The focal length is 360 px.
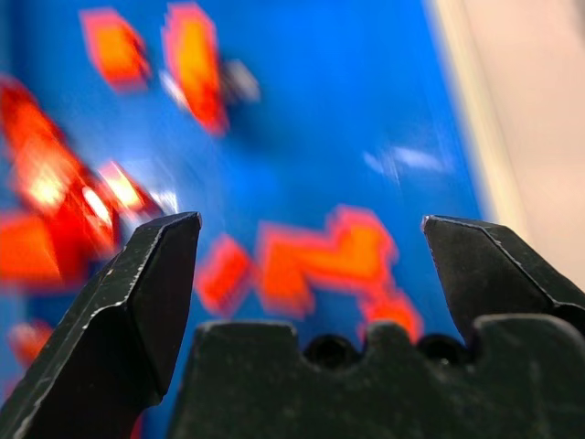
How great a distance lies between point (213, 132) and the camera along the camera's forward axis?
7.96 inches

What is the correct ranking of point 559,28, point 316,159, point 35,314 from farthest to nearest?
point 559,28 → point 316,159 → point 35,314

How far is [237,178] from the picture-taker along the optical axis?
198 mm

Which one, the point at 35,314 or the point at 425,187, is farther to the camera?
the point at 425,187

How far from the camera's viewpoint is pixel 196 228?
0.329 feet

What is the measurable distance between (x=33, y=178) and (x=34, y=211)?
0.057ft

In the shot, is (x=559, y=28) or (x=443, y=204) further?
(x=559, y=28)

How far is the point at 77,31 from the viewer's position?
203 millimetres

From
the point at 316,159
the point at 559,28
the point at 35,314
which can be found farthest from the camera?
the point at 559,28

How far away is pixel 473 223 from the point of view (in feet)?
0.270

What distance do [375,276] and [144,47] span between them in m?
0.184

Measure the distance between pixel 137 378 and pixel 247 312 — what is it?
116 millimetres

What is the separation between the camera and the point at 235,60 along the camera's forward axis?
0.213m

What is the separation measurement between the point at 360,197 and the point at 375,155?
0.092ft

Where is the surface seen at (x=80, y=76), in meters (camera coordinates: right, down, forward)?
(-0.115, -0.079, 0.199)

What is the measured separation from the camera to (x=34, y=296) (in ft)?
0.549

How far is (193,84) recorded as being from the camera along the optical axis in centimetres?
18.2

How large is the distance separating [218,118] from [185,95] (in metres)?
0.023

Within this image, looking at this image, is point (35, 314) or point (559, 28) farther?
point (559, 28)

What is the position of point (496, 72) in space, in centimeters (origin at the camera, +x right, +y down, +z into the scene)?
(14.1, -9.9, 24.1)

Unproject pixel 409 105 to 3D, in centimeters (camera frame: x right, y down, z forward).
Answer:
(7.5, -7.0, 22.2)

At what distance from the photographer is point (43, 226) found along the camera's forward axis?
163mm

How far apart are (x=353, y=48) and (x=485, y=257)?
0.188 m
